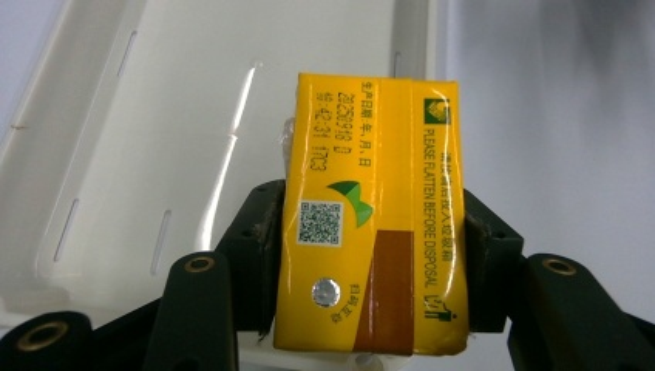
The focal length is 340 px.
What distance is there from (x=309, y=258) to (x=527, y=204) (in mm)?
160

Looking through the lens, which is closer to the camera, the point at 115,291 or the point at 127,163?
the point at 115,291

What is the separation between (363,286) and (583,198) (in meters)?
0.176

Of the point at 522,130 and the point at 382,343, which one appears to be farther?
the point at 522,130

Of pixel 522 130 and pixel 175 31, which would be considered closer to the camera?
pixel 522 130

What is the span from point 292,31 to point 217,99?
6.7 centimetres

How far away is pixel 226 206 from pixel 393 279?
13.7 cm

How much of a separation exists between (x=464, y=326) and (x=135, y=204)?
7.21 inches

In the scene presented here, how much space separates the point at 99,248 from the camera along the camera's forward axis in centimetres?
18.2

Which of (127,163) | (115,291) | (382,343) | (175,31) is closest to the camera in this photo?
(382,343)

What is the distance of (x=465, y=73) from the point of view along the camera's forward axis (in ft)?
0.672

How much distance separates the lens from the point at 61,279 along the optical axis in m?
0.177

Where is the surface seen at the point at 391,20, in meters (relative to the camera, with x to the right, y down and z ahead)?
(0.043, -0.107, 0.217)

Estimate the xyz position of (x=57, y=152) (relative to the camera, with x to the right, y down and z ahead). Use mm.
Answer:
(-149, -18, 184)

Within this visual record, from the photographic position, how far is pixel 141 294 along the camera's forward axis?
17.3cm

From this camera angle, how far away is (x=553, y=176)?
0.607 ft

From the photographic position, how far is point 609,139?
190mm

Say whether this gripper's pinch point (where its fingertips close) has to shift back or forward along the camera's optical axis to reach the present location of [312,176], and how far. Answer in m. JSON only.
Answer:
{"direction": "back", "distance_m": 0.039}

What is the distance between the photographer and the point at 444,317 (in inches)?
2.61

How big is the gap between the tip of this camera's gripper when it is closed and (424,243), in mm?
44

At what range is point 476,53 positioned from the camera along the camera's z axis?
0.685 ft

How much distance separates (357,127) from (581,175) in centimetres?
17.3

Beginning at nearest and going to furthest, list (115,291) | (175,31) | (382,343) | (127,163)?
(382,343)
(115,291)
(127,163)
(175,31)

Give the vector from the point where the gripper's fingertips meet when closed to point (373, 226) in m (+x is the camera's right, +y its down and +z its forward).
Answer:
(-0.001, 0.002, -0.042)

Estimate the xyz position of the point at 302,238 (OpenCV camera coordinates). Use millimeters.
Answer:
(-5, 11, 70)

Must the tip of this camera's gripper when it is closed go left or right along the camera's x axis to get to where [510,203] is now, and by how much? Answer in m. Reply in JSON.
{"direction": "right", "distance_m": 0.090}

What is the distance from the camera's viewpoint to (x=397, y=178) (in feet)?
0.242
